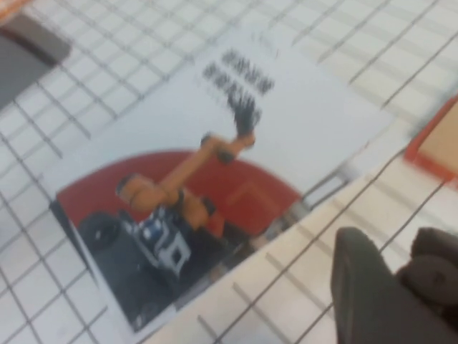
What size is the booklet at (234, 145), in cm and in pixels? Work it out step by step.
Real size ≈ 31.0 cm
Edge pixels: (87, 262), (328, 73)
Size in the image = √((328 − 87)² + (262 − 73)²) = 306 px
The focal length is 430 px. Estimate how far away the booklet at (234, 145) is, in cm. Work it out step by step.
Depth = focal length × real size / size in the image = 430 × 31.0 / 306 = 43.6 cm
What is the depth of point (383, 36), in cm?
51.3
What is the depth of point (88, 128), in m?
0.505
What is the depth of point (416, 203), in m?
0.394
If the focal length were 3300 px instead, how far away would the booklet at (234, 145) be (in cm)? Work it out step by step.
Depth = focal length × real size / size in the image = 3300 × 31.0 / 306 = 334.3 cm
